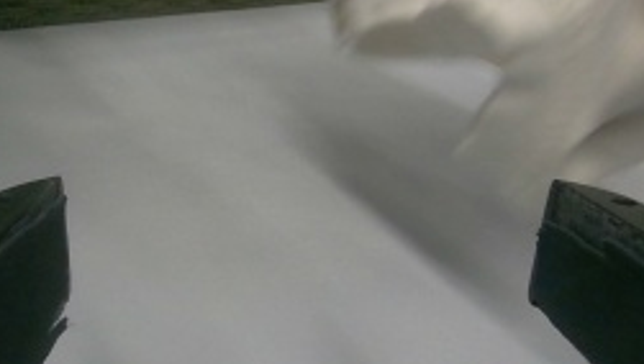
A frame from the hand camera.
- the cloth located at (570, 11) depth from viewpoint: 196 mm
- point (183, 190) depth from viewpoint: 265 mm
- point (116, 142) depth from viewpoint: 287 mm
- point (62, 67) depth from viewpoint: 341 mm
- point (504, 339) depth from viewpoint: 234 mm
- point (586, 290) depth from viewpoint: 89 mm
